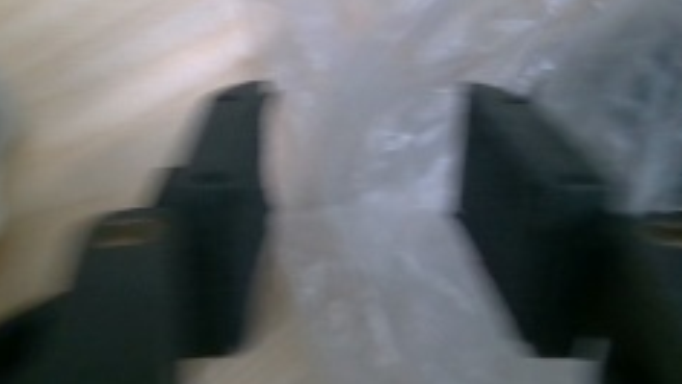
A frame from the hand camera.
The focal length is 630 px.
[request] Estimate depth: the spot at pixel (290, 18). Measure in inches. Roughly is fine. Write numbers in words.
[reply] five inches
[request] How far would I have to move to get from the spot at pixel (267, 356) to the spot at pixel (59, 30) in a straight line in inches? Roughly is fine. Write numbers in words.
[reply] three inches
[request] how far away is the spot at pixel (226, 1) from the camera in this shot
Measure in inches. Roughly is fine. Write numbers in words.
[reply] five inches
[request] What's the depth of the spot at pixel (307, 12) in this frame in inches? Roughly is fine. Write numbers in words.
[reply] five inches
[request] Give me the range from the camera to the spot at pixel (59, 30). Measure in inches. Roughly is fine. Write numbers in words.
[reply] five inches
